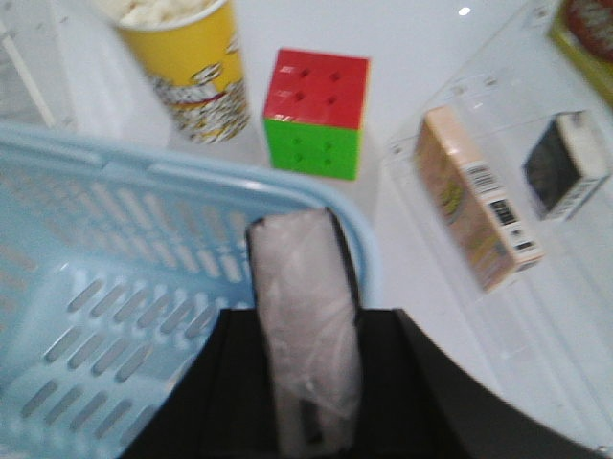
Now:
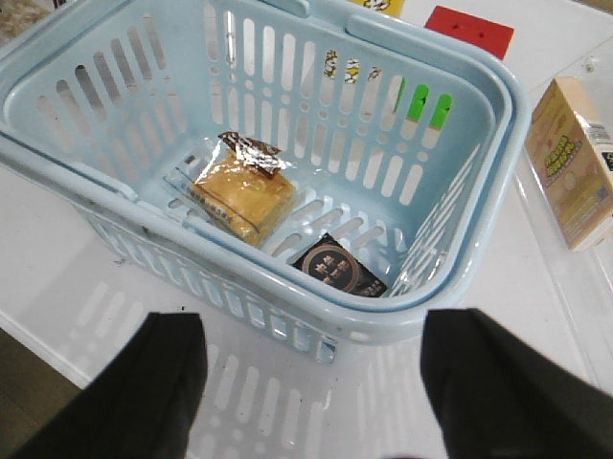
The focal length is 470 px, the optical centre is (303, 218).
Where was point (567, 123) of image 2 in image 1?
[449, 166]
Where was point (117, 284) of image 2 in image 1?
out of view
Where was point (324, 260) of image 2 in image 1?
hidden
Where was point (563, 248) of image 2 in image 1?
[476, 293]
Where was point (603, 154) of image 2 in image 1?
[492, 205]
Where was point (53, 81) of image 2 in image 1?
out of view
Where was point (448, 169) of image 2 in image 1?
hidden
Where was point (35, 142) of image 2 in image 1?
out of view
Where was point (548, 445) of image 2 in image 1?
on the gripper
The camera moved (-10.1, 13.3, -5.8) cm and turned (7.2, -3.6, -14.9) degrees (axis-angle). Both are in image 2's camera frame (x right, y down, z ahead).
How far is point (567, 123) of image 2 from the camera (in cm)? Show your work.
Same point in image 1: (449, 166)
Lens distortion: small
With the camera's turn undone = (449, 166) rotated by (-7.2, 3.6, 14.9) degrees = (483, 268)
Disparity in y = 268 − 123 = 145 px
Pixels from centre = 268 − 218 = 50 px
Depth = (focal length × move down − pixels from centre × move ahead) ÷ disparity = (470 × 13.3 − 50 × (-5.8)) ÷ 145 = (6251 − (-290)) ÷ 145 = 6541 ÷ 145 = 45.1 cm
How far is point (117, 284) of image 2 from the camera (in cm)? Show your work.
Same point in image 1: out of view, so can't triangulate
Estimated depth ≈ 42.0 cm
